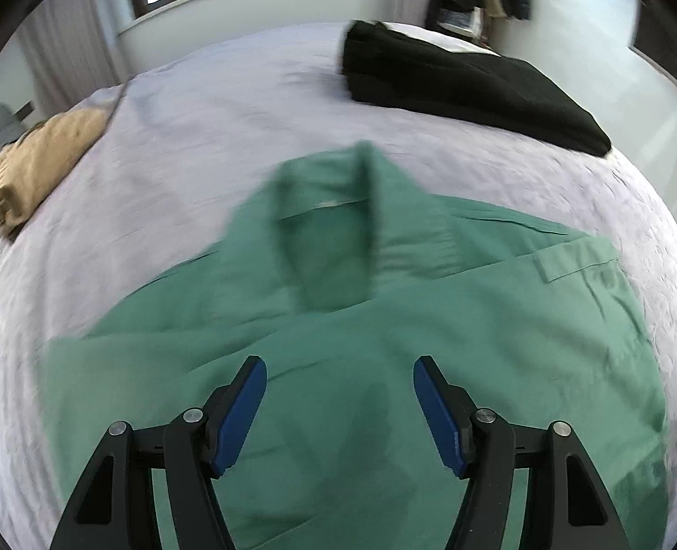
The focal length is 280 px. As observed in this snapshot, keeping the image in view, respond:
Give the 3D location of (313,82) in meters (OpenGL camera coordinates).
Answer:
(-0.037, 0.285, -0.337)

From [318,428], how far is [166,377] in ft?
0.304

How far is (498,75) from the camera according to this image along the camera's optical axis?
0.241m

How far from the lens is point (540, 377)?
0.389 feet

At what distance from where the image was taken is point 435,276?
150 millimetres

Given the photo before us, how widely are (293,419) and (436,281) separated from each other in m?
0.106

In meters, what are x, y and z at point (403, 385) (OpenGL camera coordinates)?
(0.032, -0.054, -0.126)

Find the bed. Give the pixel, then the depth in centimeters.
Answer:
[202,161], 25.8 centimeters

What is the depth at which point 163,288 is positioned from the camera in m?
0.161

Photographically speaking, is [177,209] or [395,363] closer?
[395,363]

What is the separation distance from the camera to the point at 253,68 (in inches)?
16.12

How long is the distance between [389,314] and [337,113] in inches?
9.59

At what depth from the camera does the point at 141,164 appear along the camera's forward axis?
266 millimetres

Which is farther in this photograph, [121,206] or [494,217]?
[121,206]

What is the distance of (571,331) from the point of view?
0.129 meters

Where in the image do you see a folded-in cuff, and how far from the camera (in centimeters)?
[575, 256], 15.6 centimeters

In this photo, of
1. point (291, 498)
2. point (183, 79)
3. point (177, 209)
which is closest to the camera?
point (291, 498)

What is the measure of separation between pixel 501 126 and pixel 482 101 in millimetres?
44

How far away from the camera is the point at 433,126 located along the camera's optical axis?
257 millimetres
